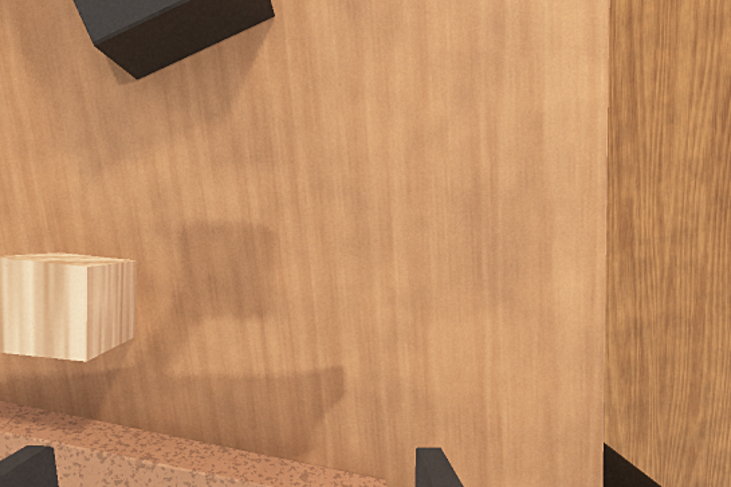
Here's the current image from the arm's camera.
[request] wrist camera vertical offset from the gripper axis to the cube near [61, 305]
a: 3.4 cm down b: 3.4 cm up
[reply] b: 3.4 cm up
[request] wrist camera vertical offset from the gripper axis to pixel [67, 350]
(Unit: cm)
[reply] 1.6 cm up
[request] Is the cube near [61, 305] on the left or right of the gripper as seen in the photo?
a: right b: left
[reply] b: left
[request] Compute the lateral displacement of pixel [67, 350] from the center of the fingertips.
a: 7.9 cm right b: 7.9 cm left
[reply] b: 7.9 cm left
[request] Robot, how far forward along the gripper's pointing direction is the cube near [61, 305] from your fingertips?
a: 5.1 cm b: 3.1 cm
[reply] a: 5.1 cm
[request] Would the gripper still be short of pixel [67, 350] after advancing 3 cm in the direction it points?
a: Yes b: No
[reply] a: Yes
[request] Fingertips to pixel [321, 393]: how far?
a: 9.3 cm b: 41.1 cm c: 19.6 cm
[reply] a: 9.3 cm
